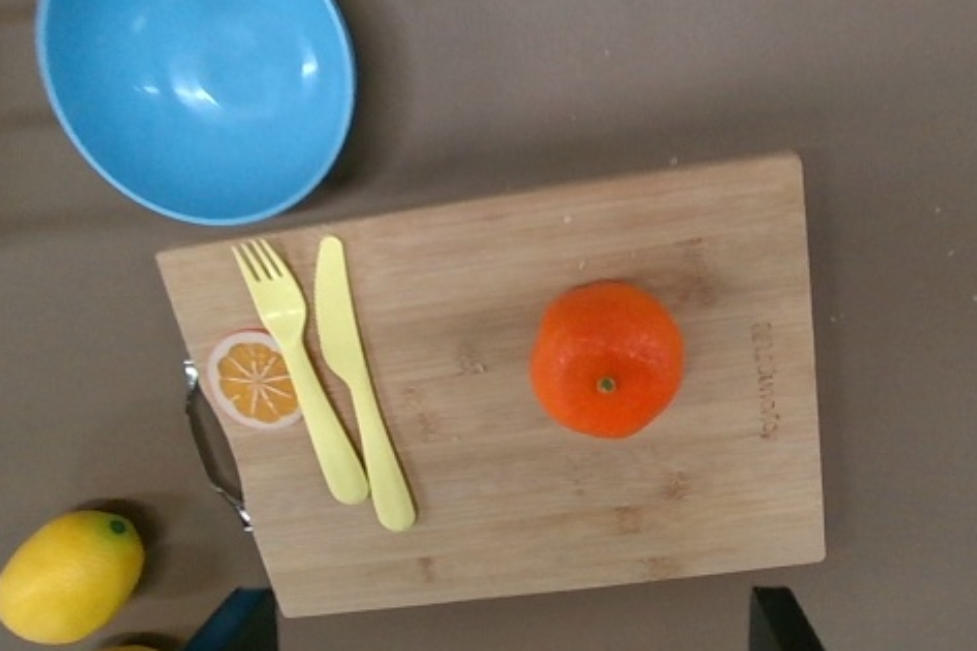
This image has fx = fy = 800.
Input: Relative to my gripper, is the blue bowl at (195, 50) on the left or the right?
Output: Left.
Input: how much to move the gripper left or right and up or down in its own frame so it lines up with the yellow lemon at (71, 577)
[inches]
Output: 10.5 inches left, then 4.5 inches down.
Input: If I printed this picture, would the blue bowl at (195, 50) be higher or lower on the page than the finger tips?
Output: Higher.
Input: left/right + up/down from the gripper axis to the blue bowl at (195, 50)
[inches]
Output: 6.5 inches left, then 6.4 inches up.
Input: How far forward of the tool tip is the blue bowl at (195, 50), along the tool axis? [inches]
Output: 8.9 inches.
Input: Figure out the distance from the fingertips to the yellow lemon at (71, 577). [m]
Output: 0.395 metres.
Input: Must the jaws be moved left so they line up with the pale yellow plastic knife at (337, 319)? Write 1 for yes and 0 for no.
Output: 1
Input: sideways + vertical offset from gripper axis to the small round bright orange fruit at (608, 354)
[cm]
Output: 2.9 centimetres right, then 2.1 centimetres up.
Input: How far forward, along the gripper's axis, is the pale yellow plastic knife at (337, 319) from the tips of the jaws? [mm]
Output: 258 millimetres.
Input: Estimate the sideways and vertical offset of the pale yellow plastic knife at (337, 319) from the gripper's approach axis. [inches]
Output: 4.3 inches left, then 1.2 inches up.
